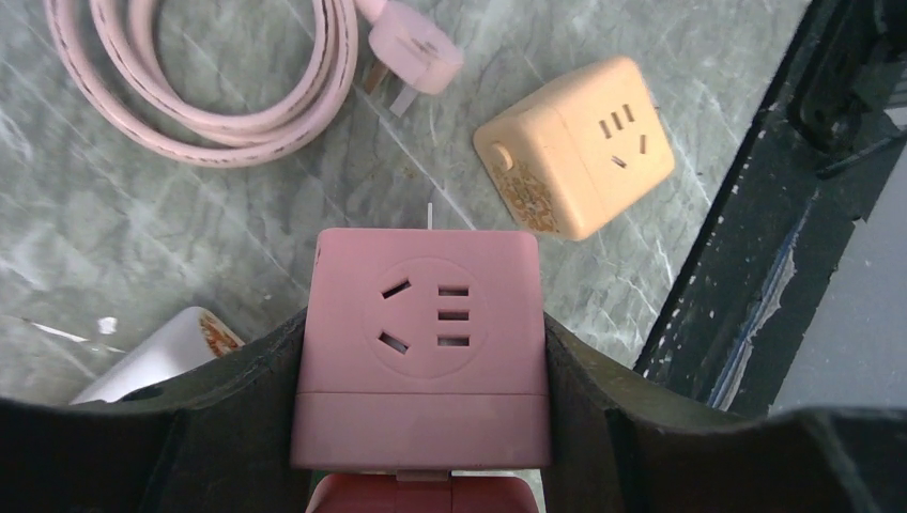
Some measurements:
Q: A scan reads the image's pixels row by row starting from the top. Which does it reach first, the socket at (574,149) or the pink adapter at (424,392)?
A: The socket
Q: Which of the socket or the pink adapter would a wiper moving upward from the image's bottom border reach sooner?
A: The pink adapter
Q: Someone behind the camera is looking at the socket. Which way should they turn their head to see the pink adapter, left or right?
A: Left
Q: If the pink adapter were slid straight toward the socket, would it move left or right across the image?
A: Right
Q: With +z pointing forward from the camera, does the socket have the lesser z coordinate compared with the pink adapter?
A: No
